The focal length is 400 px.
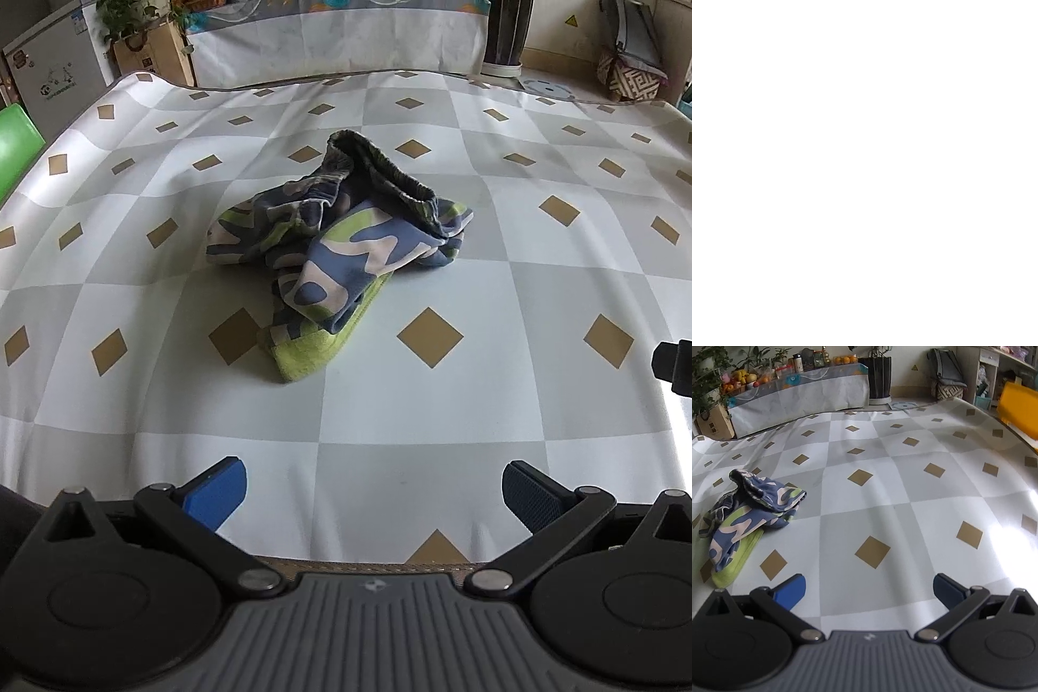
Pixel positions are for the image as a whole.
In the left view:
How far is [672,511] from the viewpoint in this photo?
6.7 centimetres

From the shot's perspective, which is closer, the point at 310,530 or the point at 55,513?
the point at 55,513

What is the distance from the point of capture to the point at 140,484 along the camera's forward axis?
281mm

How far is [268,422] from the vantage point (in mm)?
299

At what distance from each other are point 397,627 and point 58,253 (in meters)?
0.63

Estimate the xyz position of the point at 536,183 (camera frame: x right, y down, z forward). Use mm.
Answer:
(249, -221, 452)

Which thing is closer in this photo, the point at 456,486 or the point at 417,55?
the point at 456,486

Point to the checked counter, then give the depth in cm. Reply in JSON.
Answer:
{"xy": [477, 405], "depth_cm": 28.9}

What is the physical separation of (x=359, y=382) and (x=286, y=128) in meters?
0.57

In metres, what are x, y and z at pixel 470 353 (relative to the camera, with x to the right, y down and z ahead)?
(0.102, 0.006, 0.315)

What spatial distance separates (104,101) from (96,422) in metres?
0.77

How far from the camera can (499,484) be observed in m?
0.25

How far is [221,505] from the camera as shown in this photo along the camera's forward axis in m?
0.12

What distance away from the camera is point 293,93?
2.554 ft

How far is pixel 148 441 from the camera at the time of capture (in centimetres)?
30.2

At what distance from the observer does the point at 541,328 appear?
0.32 metres

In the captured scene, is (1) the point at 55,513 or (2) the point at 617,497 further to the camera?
(2) the point at 617,497

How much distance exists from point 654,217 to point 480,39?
53.82 inches
